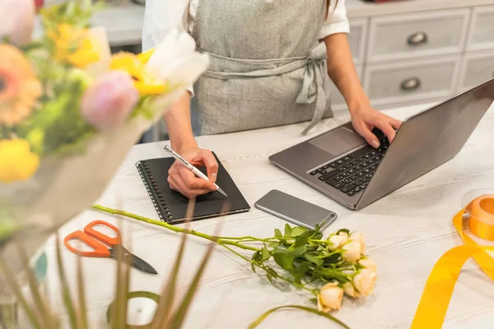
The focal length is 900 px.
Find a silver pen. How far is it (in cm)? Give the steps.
Location: (191, 167)
Endpoints: (165, 147), (227, 195)
Apparent size = sqrt((227 - 165)^2 + (195 - 147)^2) = 78 px
True size ≈ 12.9 cm
Depth = focal length * true size / apparent size = 900 * 12.9 / 78 = 148.8 cm
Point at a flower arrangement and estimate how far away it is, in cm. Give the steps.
Location: (300, 259)
Endpoints: (92, 207), (376, 279)
Apparent size = sqrt((376 - 92)^2 + (279 - 207)^2) = 293 px
True size ≈ 41.6 cm
Depth = focal length * true size / apparent size = 900 * 41.6 / 293 = 127.8 cm
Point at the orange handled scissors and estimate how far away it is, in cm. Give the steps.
Location: (102, 245)
Endpoints: (72, 232), (157, 272)
Apparent size = sqrt((157 - 72)^2 + (272 - 232)^2) = 94 px
True size ≈ 14.0 cm
Depth = focal length * true size / apparent size = 900 * 14.0 / 94 = 134.0 cm
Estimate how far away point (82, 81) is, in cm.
88.2
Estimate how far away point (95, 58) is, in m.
0.909
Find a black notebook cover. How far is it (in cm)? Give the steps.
Location: (179, 202)
Endpoints: (142, 180), (249, 209)
Apparent size = sqrt((249 - 142)^2 + (209 - 180)^2) = 111 px
True size ≈ 18.0 cm
Depth = focal length * true size / apparent size = 900 * 18.0 / 111 = 145.9 cm
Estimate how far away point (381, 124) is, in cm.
167.2
